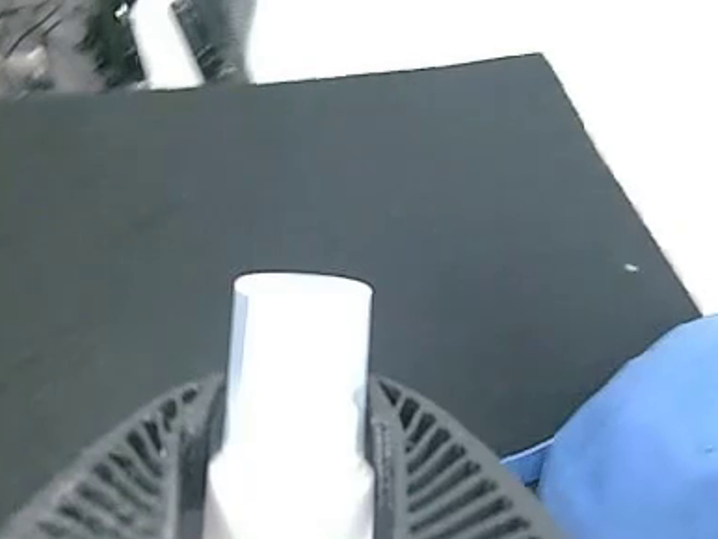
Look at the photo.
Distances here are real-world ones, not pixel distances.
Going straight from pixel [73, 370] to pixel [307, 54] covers 75.5 centimeters.
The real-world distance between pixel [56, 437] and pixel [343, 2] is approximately 71.2 centimeters.
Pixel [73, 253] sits 43.7 centimeters from the camera.
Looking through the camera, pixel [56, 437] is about 38.4 centimeters away.
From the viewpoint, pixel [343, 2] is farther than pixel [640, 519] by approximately 59.7 centimeters.
